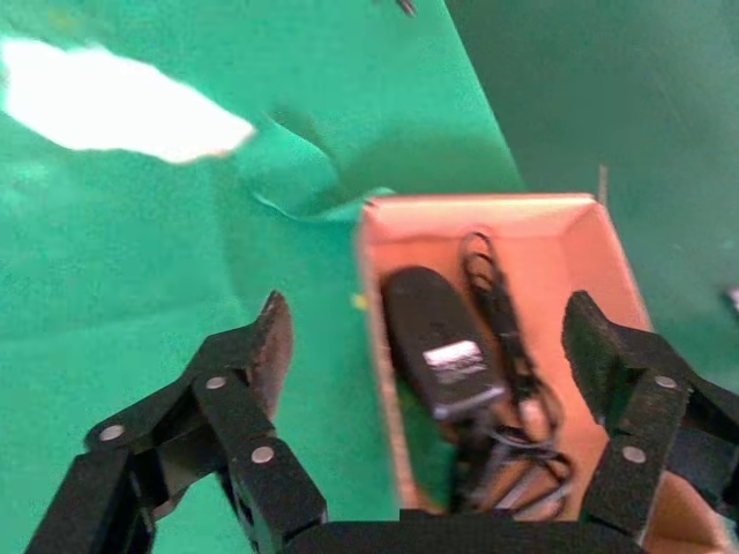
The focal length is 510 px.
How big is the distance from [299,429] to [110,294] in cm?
13.7

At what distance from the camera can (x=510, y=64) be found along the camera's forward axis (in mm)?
1419

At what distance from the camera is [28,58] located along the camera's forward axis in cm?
35.1

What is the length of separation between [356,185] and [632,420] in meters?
0.309

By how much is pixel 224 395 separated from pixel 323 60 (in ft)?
1.246

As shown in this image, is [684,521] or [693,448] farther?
[684,521]

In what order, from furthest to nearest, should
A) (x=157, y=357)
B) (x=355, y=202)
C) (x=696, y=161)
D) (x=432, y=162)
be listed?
(x=696, y=161) > (x=432, y=162) > (x=355, y=202) > (x=157, y=357)

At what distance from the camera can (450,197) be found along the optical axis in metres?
0.328

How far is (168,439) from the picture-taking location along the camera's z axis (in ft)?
0.324

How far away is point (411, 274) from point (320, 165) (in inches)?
4.38

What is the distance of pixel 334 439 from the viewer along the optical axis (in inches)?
11.82

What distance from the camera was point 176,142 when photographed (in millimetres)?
355

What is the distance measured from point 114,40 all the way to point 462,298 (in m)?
0.313

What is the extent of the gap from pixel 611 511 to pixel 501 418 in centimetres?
26.2

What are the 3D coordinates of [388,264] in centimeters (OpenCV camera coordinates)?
(1.4, -0.8, 35.3)

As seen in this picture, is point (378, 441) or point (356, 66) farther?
point (356, 66)

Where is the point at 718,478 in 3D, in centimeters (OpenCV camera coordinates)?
(7.1, 4.1, 9.7)

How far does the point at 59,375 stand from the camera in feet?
0.909

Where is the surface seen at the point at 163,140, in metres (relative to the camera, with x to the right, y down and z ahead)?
(-0.141, -0.094, 0.353)

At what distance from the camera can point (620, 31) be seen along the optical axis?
1449 millimetres

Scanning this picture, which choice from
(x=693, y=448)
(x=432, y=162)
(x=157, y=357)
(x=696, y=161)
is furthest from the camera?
(x=696, y=161)

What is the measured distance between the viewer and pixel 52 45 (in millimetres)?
361

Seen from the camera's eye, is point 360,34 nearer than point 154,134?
No
